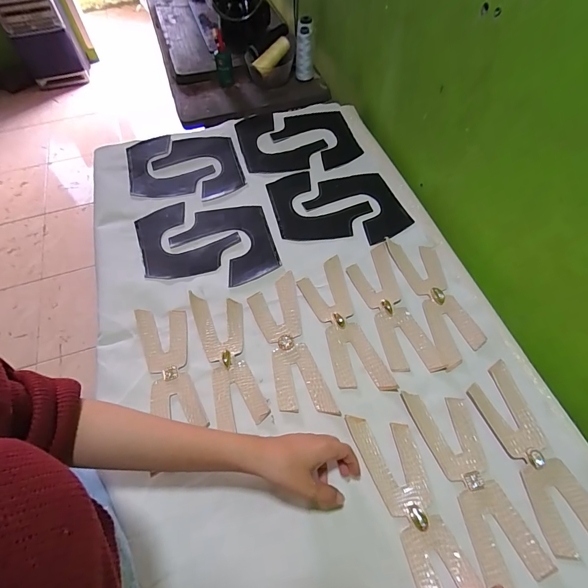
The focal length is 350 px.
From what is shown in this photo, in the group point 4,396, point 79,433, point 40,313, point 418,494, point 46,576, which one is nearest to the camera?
point 46,576

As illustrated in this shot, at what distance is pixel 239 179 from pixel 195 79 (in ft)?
1.372

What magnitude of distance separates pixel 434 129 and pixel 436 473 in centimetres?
55.8

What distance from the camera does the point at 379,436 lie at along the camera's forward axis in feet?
1.516

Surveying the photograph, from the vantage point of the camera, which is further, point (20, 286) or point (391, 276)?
point (20, 286)

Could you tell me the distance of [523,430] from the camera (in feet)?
1.499

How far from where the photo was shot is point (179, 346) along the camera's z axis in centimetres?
53.4

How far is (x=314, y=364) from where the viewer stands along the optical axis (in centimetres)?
51.1

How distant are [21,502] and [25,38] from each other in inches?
109.45

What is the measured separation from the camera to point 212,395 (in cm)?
49.5

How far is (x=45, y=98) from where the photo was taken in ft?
6.855

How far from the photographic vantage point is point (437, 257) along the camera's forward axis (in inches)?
23.82

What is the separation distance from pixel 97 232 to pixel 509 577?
0.789m

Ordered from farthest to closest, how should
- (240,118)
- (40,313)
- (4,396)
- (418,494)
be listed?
1. (40,313)
2. (240,118)
3. (418,494)
4. (4,396)

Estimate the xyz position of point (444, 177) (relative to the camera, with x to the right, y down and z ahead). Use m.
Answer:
(0.274, -0.214, 0.636)

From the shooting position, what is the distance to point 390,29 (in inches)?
26.91

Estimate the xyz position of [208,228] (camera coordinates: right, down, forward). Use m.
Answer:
(-0.164, -0.124, 0.655)

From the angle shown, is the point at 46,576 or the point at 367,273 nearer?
the point at 46,576

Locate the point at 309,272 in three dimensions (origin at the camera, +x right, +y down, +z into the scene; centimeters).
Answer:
(2.5, -3.7, 59.0)

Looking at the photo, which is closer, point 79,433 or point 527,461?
point 79,433

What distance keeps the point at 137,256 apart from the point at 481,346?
0.583 m

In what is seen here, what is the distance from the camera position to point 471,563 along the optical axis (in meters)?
0.387

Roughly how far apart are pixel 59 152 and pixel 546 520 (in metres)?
2.399
